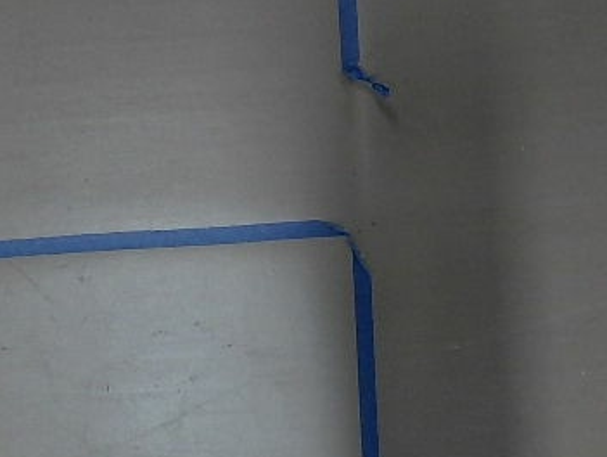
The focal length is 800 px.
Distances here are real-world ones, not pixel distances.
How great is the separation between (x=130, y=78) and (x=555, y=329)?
0.915 ft

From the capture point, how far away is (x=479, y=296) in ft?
1.505

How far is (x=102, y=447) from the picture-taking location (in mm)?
475

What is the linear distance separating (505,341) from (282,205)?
0.495ft

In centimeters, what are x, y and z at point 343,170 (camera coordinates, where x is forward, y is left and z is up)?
(44.7, -2.2, 3.2)

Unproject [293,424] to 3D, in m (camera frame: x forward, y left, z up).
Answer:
(0.472, 0.006, -0.115)

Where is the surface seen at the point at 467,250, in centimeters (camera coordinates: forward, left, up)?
(45.4, -9.3, -1.2)

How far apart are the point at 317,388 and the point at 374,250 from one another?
0.088 m

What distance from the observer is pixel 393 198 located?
449 millimetres

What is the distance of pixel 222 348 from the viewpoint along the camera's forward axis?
0.464 metres

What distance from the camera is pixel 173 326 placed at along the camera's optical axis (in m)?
0.462

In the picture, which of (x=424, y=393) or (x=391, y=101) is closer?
(x=391, y=101)

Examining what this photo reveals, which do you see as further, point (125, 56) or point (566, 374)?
point (566, 374)

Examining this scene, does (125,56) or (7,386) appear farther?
(7,386)

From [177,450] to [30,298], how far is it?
0.404ft

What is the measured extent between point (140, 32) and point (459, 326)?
9.56 inches

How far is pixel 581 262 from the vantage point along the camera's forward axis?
1.493ft

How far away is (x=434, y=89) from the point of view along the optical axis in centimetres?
43.9

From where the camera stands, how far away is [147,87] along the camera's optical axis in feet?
1.442

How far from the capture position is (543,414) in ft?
1.544

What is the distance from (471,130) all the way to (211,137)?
144mm
